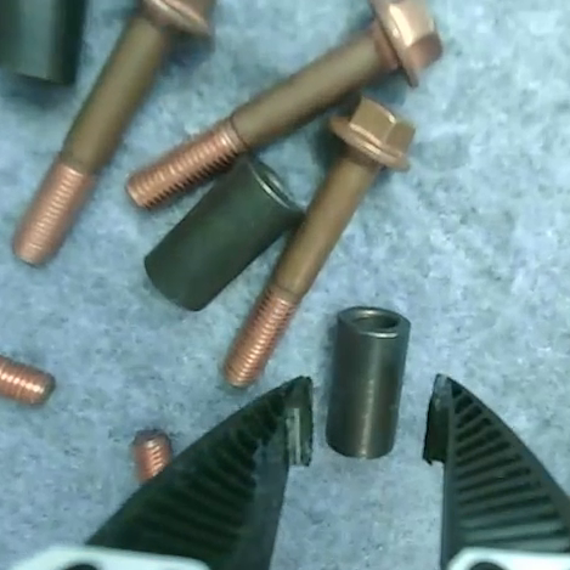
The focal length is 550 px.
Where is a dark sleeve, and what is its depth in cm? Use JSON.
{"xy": [365, 381], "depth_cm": 12.9}
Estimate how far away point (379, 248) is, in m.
0.13
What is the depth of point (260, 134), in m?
0.12
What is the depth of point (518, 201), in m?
0.13
